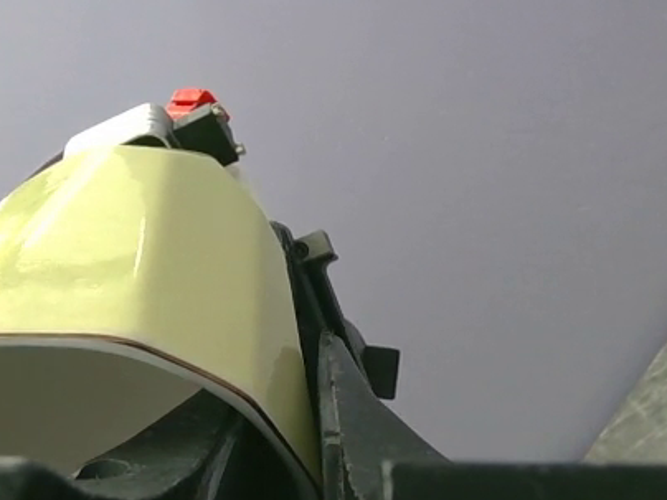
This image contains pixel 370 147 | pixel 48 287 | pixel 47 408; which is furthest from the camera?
pixel 370 147

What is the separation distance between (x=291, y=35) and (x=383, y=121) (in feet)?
0.44

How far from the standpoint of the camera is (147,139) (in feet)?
0.73

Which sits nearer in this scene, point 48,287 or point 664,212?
point 48,287

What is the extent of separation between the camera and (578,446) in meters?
0.80

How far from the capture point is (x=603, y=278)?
0.77 m

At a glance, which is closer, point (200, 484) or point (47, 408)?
point (200, 484)

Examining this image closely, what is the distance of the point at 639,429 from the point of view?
733mm

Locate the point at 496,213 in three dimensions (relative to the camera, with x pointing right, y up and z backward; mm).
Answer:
(185, 41, -744)

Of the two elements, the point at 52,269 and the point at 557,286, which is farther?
the point at 557,286

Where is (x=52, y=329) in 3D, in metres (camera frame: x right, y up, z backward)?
(-0.038, -0.011, -0.087)

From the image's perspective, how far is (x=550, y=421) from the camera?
795 mm

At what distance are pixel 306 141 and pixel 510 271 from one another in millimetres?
279

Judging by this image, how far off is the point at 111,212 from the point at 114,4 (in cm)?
64.7

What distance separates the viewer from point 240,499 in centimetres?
8.9

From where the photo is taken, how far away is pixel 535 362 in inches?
30.70

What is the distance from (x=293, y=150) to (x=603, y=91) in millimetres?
350

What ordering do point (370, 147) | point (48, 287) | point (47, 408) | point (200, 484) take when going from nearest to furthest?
point (200, 484) → point (48, 287) → point (47, 408) → point (370, 147)

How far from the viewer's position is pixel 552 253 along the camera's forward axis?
2.482 feet

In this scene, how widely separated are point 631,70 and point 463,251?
0.27 m

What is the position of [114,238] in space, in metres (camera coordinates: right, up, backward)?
(-0.035, 0.002, -0.104)

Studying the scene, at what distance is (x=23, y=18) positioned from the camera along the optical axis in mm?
675
